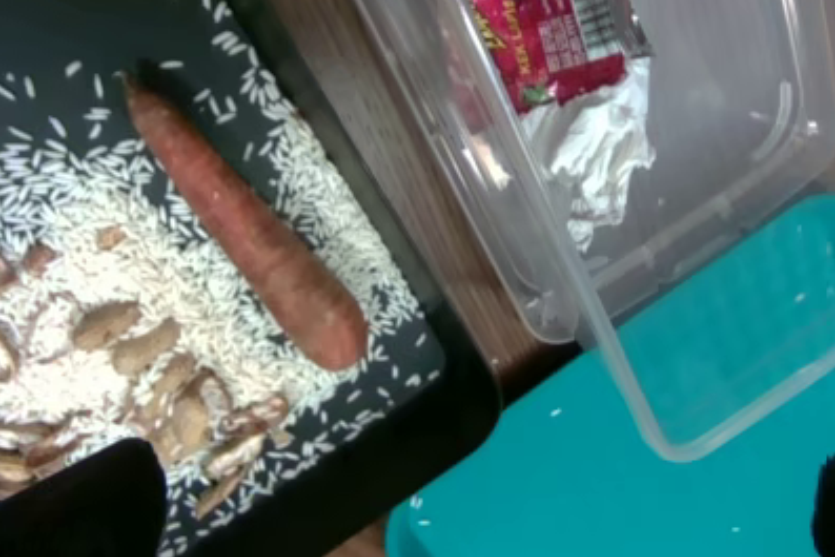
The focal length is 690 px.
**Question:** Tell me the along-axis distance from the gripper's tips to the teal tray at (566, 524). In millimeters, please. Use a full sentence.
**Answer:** The approach depth from the fingertips to the teal tray at (566, 524) is about 197 millimeters.

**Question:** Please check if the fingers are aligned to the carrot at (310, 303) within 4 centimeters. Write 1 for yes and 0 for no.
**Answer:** 0

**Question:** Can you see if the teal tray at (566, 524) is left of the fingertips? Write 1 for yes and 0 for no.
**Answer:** 0

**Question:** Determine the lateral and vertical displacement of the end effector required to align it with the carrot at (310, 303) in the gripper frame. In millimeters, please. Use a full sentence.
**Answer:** To center the carrot at (310, 303) on the tool axis, the gripper moves 65 millimeters to the left and 58 millimeters down.

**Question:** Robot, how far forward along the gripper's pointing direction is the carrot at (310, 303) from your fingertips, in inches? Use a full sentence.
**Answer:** The carrot at (310, 303) lies ahead of the gripper tips, along the gripper axis, by 5.5 inches.

